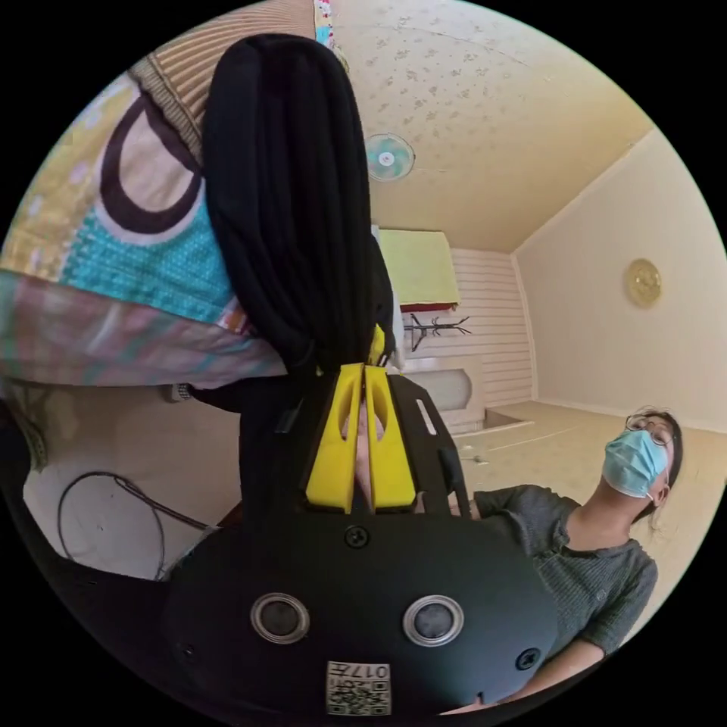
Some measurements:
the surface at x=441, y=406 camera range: 2.5 m
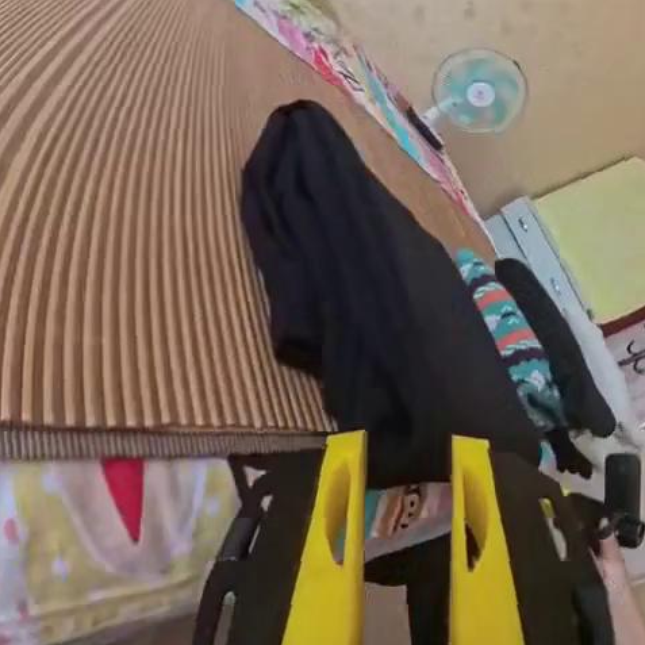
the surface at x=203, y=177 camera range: 0.3 m
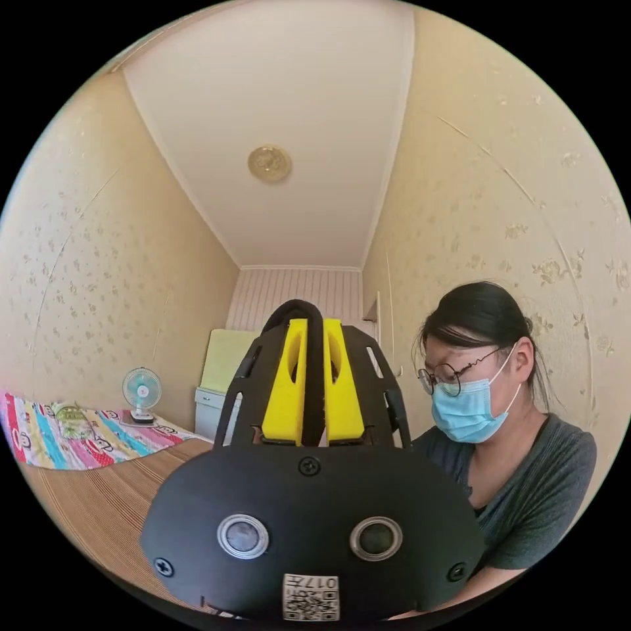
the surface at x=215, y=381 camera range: 2.2 m
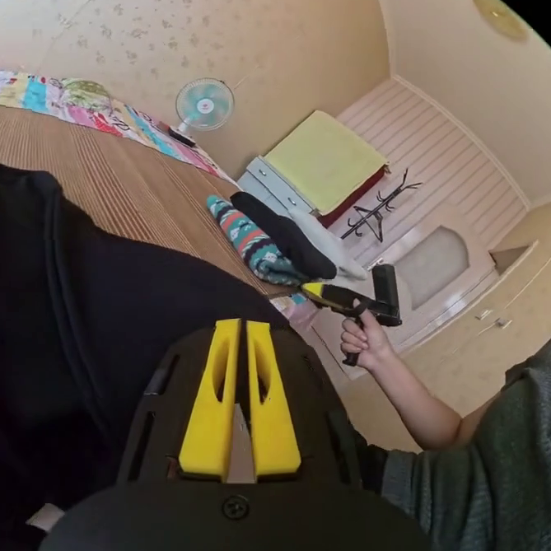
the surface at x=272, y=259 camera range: 0.7 m
